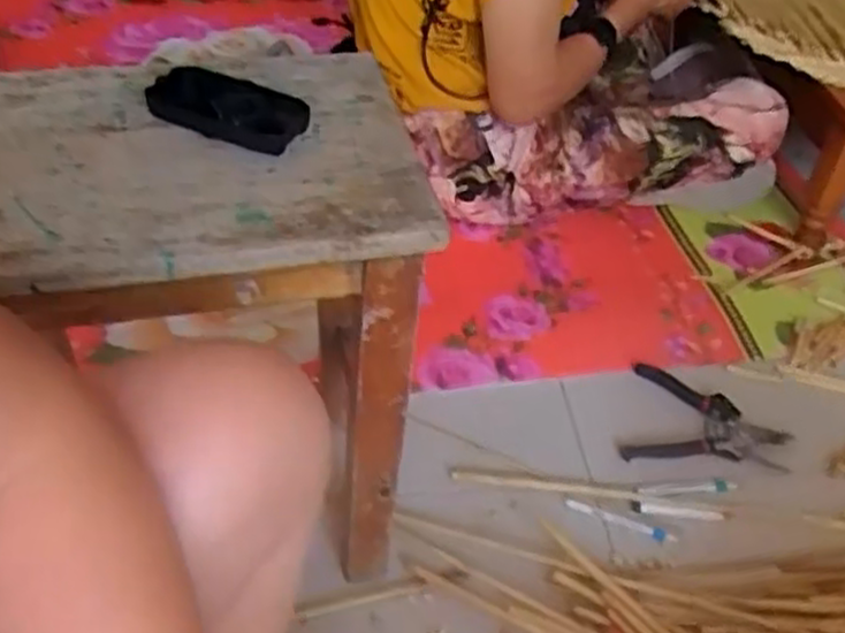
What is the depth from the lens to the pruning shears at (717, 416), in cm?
101.3
